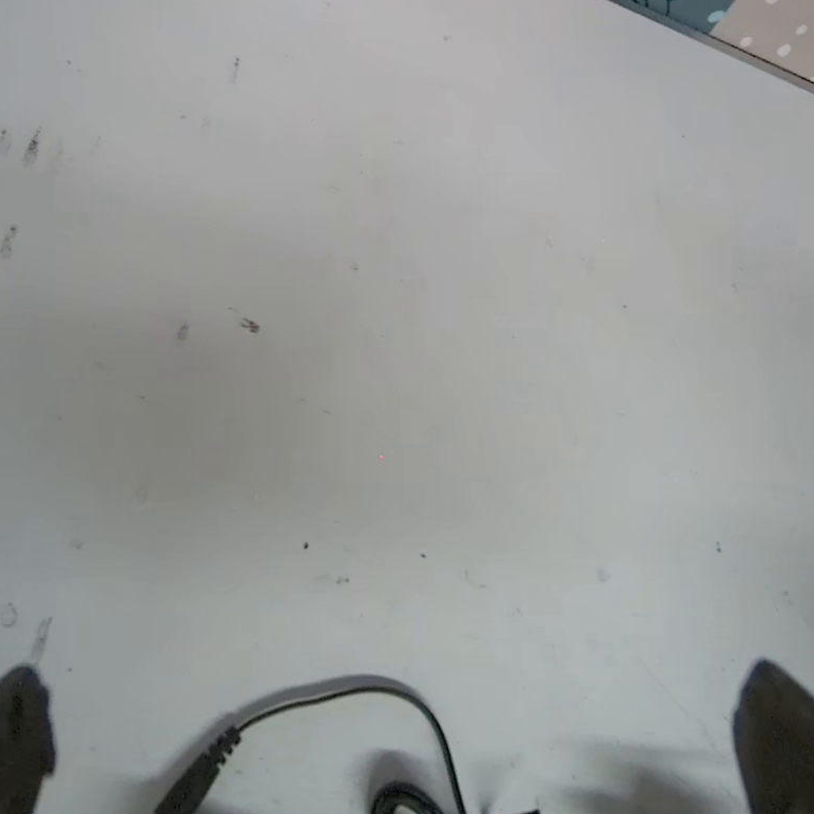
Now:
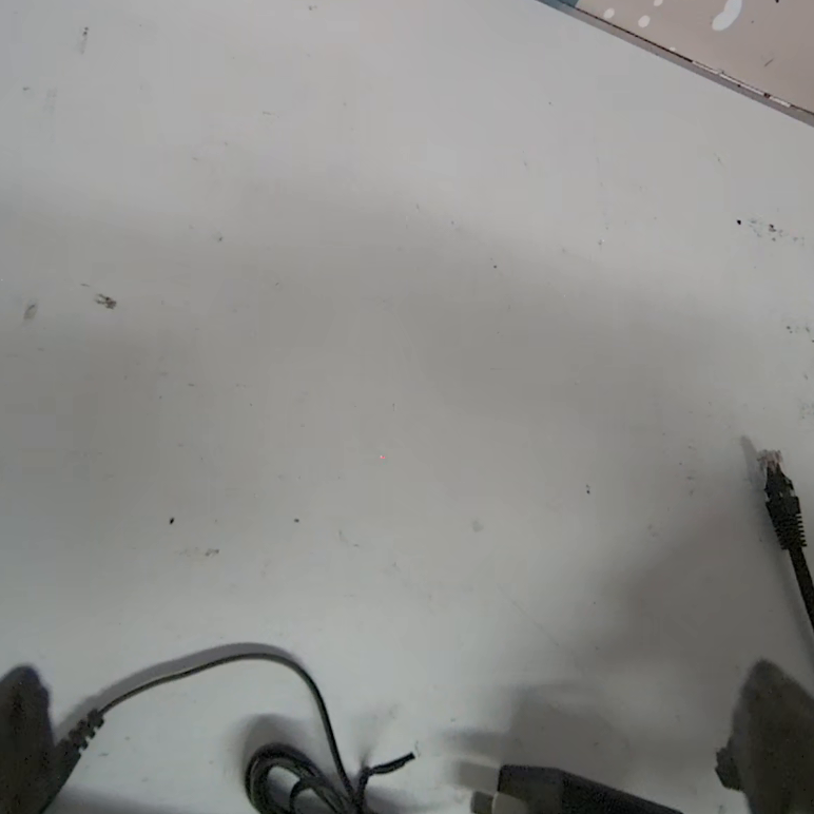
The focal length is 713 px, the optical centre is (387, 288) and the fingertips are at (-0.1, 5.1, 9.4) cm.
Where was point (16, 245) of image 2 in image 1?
[173, 265]
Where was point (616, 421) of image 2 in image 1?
[747, 475]
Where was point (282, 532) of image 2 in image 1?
[410, 566]
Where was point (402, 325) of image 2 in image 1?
[530, 362]
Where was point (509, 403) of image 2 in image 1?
[637, 450]
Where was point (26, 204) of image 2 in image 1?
[183, 226]
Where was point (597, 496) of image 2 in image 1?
[728, 555]
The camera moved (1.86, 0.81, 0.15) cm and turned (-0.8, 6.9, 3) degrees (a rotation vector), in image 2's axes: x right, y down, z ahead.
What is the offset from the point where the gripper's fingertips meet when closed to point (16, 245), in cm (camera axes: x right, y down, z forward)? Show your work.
Match in image 1: (173, 265)
Lens distortion: small
Corrected for the turn = (173, 265) rotated by (0.8, -6.9, -3) degrees = (74, 268)
Parallax in x = 74 - 16 = 58 px
Pixels from centre = 74 - 387 = -313 px
Depth = (focal length · move right - pixels from centre · move ahead) / parallax = (713 · 1.86 - (-313) · 0.15) / 58 = (1326.18 - (-46.95)) / 58 = 1373.13 / 58 = 23.7 cm
Right of the camera = (x - centre x) · depth / focal length = (16 - 387) · 23.7 / 713 = -12.3 cm
Down from the camera = (y - centre y) · depth / focal length = (245 - 288) · 23.7 / 713 = -1.4 cm
Offset = (right, down, depth) - fingertips = (-12.3, -1.4, 23.7) - (-0.1, 5.1, 9.4) = (-12.2, -6.5, 14.3) cm
If I closed now, would that point be between the fingertips? no
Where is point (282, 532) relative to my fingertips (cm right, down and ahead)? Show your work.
Match in image 1: (410, 566)
Lens distortion: small
Corrected for the turn = (410, 566) rotated by (0.8, -6.9, -3) degrees = (338, 556)
Parallax in x = 338 - 282 = 56 px
Pixels from centre = 338 - 387 = -49 px
Depth = (focal length · move right - pixels from centre · move ahead) / parallax = (713 · 1.86 - (-49) · 0.15) / 56 = (1326.18 - (-7.35)) / 56 = 1333.53 / 56 = 23.8 cm
Right of the camera ≈ -3.5 cm
Down from the camera ≈ 7.6 cm
Offset = (right, down, depth) - fingertips = (-3.5, 7.6, 23.8) - (-0.1, 5.1, 9.4) = (-3.4, 2.5, 14.4) cm
If I closed now, would that point be between the fingertips? no
